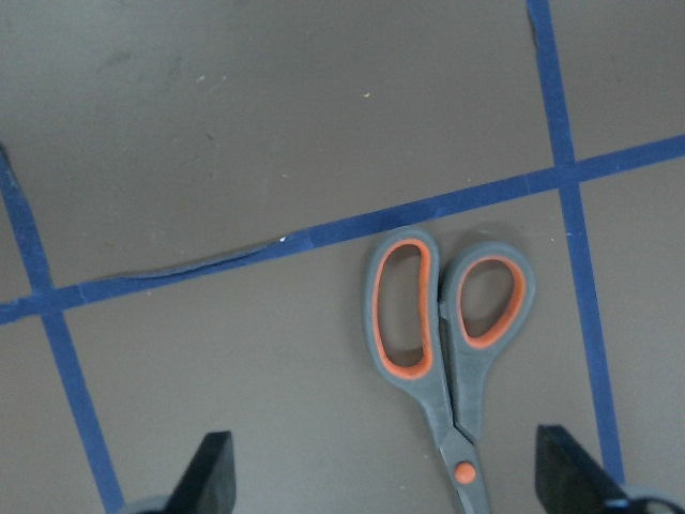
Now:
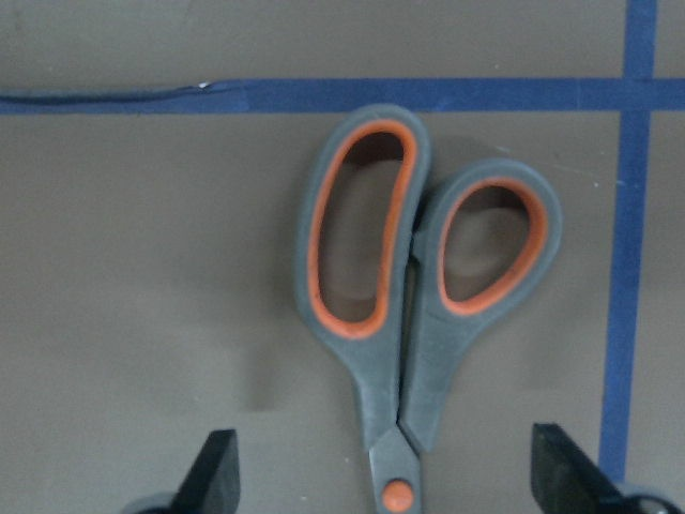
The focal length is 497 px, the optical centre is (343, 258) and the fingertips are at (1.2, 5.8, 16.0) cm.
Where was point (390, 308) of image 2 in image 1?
[434, 355]
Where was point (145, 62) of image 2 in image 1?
[241, 233]
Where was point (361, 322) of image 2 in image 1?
[416, 366]
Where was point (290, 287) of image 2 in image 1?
[366, 356]
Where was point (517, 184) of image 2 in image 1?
[499, 258]
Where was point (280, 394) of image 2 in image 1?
[372, 423]
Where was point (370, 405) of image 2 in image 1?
[434, 418]
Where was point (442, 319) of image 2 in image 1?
[469, 354]
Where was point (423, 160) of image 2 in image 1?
[435, 258]
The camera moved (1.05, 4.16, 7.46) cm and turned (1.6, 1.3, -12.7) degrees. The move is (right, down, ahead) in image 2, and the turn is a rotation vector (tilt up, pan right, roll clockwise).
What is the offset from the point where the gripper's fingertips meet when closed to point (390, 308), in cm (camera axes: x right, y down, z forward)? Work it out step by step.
Match in image 1: (434, 355)
Lens distortion: small
Corrected for the turn = (434, 355) rotated by (-1.6, -1.3, 12.7) degrees = (398, 386)
Disparity in y = 386 - 308 = 78 px
Pixels from centre = 386 - 258 = 128 px
Depth = (focal length * move down - pixels from centre * move ahead) / disparity = (497 * 4.16 - 128 * 7.46) / 78 = (2067.52 - 954.88) / 78 = 1112.64 / 78 = 14.3 cm
Right of the camera = (x - centre x) * depth / focal length = (390 - 343) * 14.3 / 497 = 1.4 cm
Down from the camera = (y - centre y) * depth / focal length = (308 - 258) * 14.3 / 497 = 1.4 cm
From the fingertips = (right, down, depth) - fingertips = (1.4, 1.4, 14.3) - (1.2, 5.8, 16.0) = (0.2, -4.4, -1.7) cm
Is that point where the fingertips would close? no
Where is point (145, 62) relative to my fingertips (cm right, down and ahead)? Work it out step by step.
Match in image 1: (241, 233)
Lens distortion: small
Corrected for the turn = (241, 233) rotated by (-1.6, -1.3, 12.7) degrees = (236, 224)
Disparity in y = 224 - 62 = 162 px
Pixels from centre = 224 - 258 = -34 px
Depth = (focal length * move down - pixels from centre * move ahead) / disparity = (497 * 4.16 - (-34) * 7.46) / 162 = (2067.52 - (-253.64)) / 162 = 2321.16 / 162 = 14.3 cm
Right of the camera = (x - centre x) * depth / focal length = (145 - 343) * 14.3 / 497 = -5.7 cm
Down from the camera = (y - centre y) * depth / focal length = (62 - 258) * 14.3 / 497 = -5.6 cm
From the fingertips = (right, down, depth) - fingertips = (-5.7, -5.6, 14.3) - (1.2, 5.8, 16.0) = (-6.9, -11.4, -1.7) cm
Is that point where the fingertips would close? no
